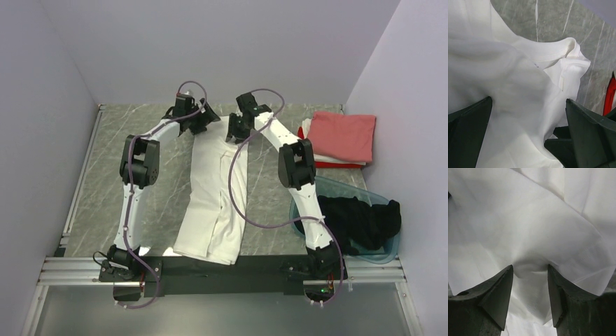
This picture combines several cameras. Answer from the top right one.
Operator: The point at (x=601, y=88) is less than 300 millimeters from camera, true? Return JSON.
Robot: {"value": false}
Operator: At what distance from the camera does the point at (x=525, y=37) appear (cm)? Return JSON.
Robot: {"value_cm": 17.6}
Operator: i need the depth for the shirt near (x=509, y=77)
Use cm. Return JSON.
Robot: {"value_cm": 15.8}
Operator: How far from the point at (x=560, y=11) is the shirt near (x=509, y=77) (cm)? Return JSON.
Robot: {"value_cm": 14.0}
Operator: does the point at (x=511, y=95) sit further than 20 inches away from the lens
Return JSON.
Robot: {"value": false}
